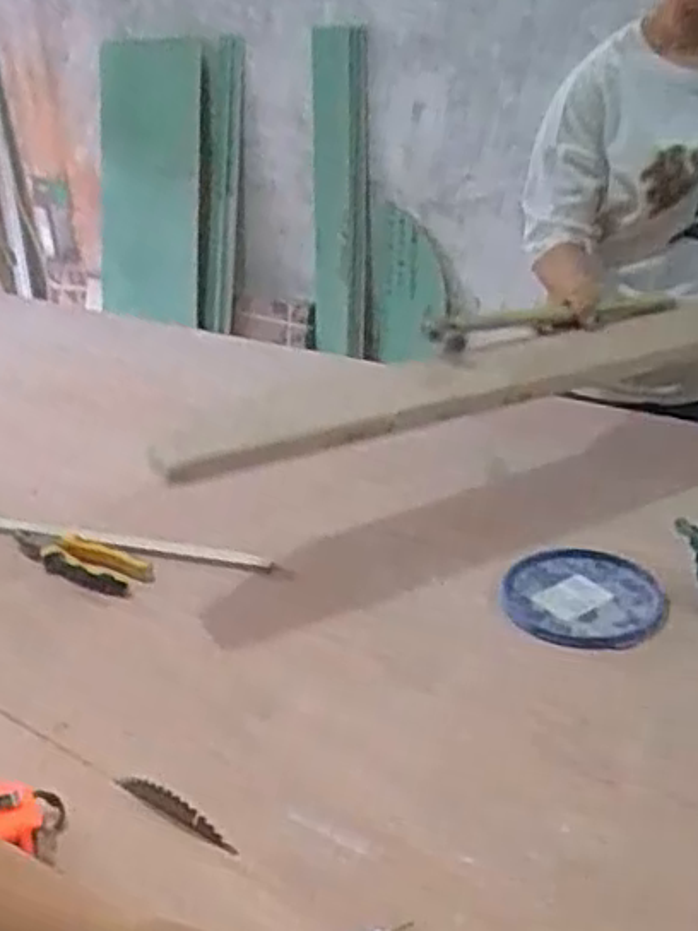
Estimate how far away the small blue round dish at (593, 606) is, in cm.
105.8
